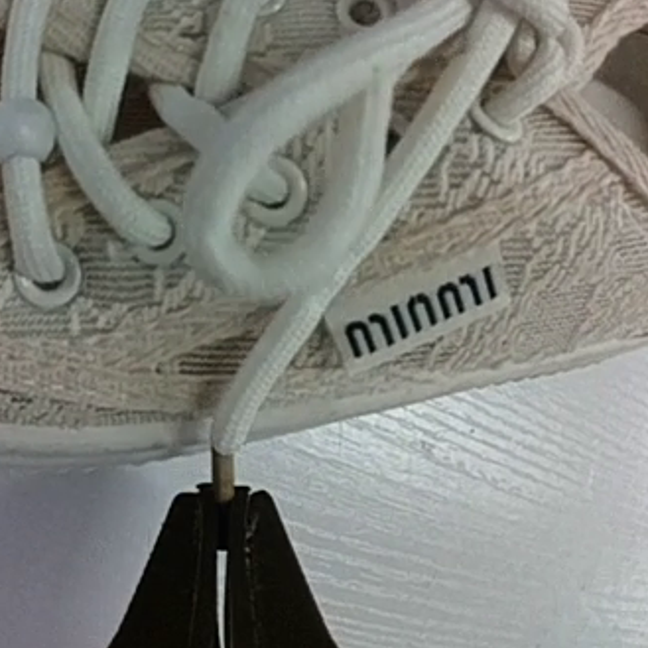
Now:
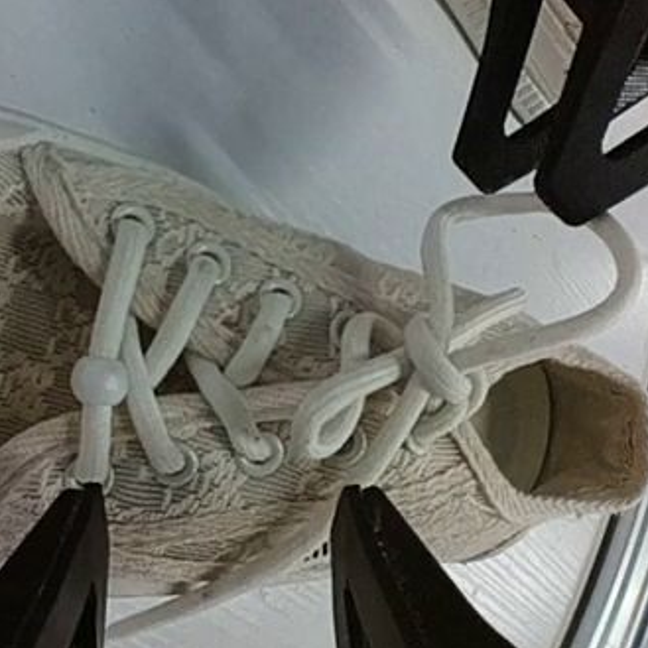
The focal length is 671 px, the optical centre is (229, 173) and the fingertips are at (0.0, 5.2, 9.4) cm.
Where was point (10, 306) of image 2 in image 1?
out of view
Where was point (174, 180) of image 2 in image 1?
out of view
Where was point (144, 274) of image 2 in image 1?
[64, 5]
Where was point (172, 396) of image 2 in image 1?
[129, 140]
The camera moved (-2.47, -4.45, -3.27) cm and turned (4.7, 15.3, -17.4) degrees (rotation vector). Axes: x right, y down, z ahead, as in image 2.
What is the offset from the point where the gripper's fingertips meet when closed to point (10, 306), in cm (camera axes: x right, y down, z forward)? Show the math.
Same point in image 1: out of view, so can't triangulate
Depth by eye ≈ 12.3 cm
Right of the camera ≈ -4.2 cm
Down from the camera ≈ 2.6 cm
Offset = (right, down, depth) − fingertips = (-4.2, 2.6, 12.3) − (0.0, 5.2, 9.4) = (-4.2, -2.6, 2.9) cm
If I closed now, would that point be between the fingertips? no
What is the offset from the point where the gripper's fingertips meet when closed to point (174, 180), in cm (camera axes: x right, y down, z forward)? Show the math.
Same point in image 1: out of view, so can't triangulate
Depth by eye ≈ 13.3 cm
Right of the camera = (x − centre x) × depth / focal length = (174 − 229) × 13.3 / 671 = -1.1 cm
Down from the camera = (y − centre y) × depth / focal length = (180 − 173) × 13.3 / 671 = 0.1 cm
Offset = (right, down, depth) − fingertips = (-1.1, 0.1, 13.3) − (0.0, 5.2, 9.4) = (-1.1, -5.1, 3.9) cm
If I closed now, would that point be between the fingertips? no
